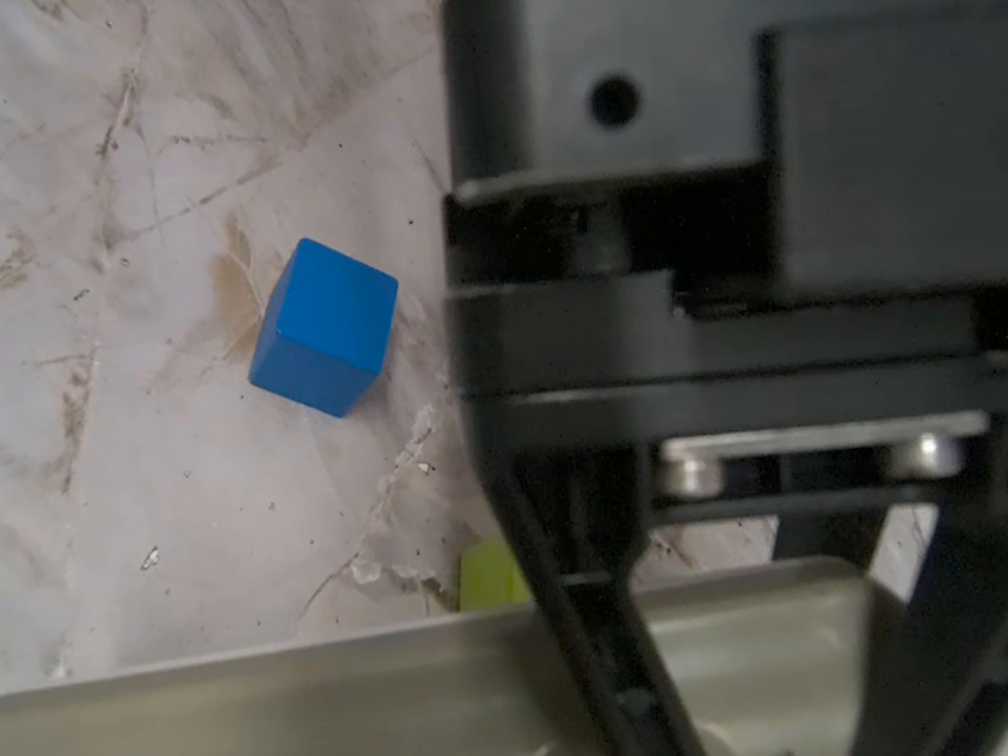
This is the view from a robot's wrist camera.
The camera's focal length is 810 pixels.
[request] How much distance separates the camera from the blue cube near (321, 349) (inches)? Answer in JSON.
[reply] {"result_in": 8.2}
[request] I need the width of the blue cube near (321, 349). Answer in inches. Answer in JSON.
[reply] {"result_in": 1.3}
